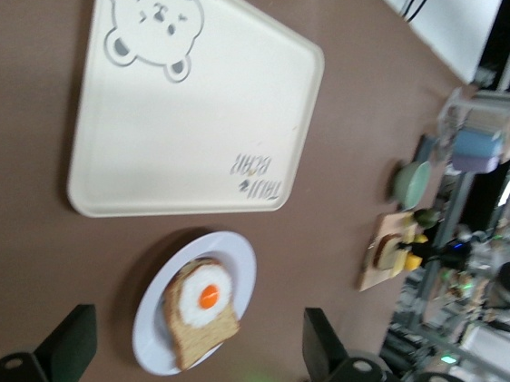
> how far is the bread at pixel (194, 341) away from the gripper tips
14.4 inches
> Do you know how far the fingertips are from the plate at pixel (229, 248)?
13.5 inches
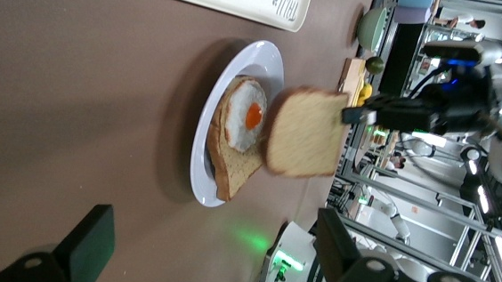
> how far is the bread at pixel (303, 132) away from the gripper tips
13.5 inches
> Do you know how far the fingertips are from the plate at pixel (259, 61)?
11.4 inches
